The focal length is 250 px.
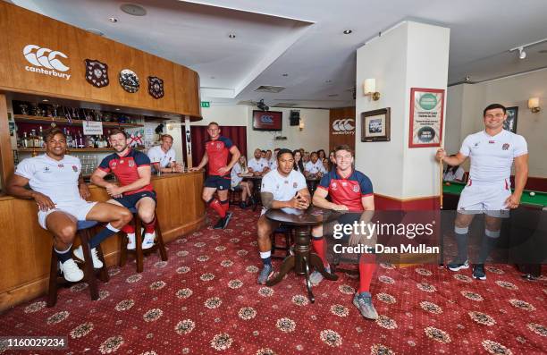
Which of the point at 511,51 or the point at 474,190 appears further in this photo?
the point at 511,51

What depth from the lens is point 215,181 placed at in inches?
175

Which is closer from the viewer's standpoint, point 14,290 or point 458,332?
point 458,332

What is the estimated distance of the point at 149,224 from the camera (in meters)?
3.02

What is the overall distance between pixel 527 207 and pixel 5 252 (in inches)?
203

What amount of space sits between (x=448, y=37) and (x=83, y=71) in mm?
4417

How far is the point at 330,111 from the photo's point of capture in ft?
33.6

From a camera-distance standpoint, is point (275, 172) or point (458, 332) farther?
point (275, 172)

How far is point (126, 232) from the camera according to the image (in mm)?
3004

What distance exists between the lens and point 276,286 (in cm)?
258

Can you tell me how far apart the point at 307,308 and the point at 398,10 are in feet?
10.4

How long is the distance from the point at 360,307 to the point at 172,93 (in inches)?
162

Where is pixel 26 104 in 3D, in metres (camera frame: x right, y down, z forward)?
(-3.46, -1.03, 3.54)

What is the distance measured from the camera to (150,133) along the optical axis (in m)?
5.61

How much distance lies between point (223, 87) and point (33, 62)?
4.85m

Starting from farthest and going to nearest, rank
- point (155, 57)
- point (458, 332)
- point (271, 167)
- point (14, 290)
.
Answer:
point (271, 167) > point (155, 57) > point (14, 290) > point (458, 332)

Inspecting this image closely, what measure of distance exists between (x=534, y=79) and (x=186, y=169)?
7315 millimetres

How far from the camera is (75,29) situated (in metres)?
2.96

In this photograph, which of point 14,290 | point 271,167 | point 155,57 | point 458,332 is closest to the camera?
point 458,332

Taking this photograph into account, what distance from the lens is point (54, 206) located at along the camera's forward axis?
2.38 m

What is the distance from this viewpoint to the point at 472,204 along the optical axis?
9.09ft

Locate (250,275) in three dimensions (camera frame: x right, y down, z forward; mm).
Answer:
(-253, 1090, 2805)

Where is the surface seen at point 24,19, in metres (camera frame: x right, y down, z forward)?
(-2.50, -1.59, 2.54)
